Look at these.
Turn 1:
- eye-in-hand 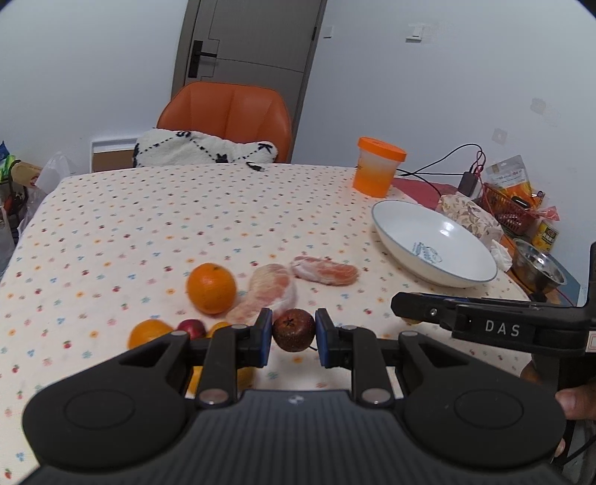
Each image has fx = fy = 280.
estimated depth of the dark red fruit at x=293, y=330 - 0.132 meters
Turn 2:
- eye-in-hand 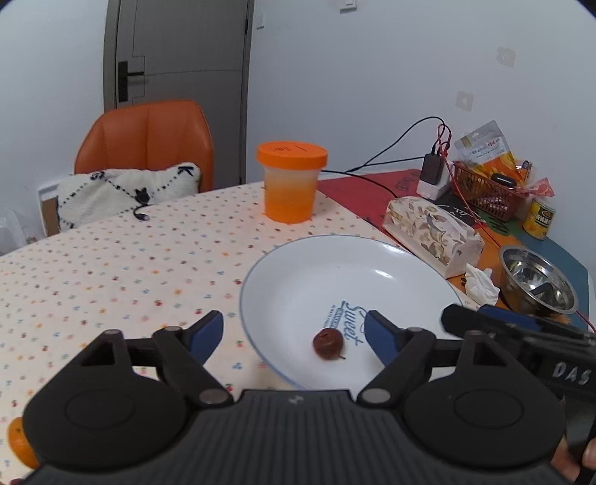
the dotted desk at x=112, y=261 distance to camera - 0.299 meters
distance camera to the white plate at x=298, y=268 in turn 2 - 0.285 meters
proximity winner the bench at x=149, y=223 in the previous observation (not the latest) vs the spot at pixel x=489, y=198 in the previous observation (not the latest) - the bench at x=149, y=223 in the previous observation (not the latest)
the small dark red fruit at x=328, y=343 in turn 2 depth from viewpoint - 0.204 meters
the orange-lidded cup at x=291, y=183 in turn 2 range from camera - 0.374 meters
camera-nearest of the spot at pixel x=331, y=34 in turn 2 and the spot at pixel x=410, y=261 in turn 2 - the spot at pixel x=410, y=261 in turn 2
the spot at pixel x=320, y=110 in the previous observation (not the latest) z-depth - 1.576 meters
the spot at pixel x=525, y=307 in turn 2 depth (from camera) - 0.247 meters
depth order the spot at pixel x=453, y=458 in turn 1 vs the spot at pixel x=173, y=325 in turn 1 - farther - the spot at pixel x=173, y=325 in turn 1
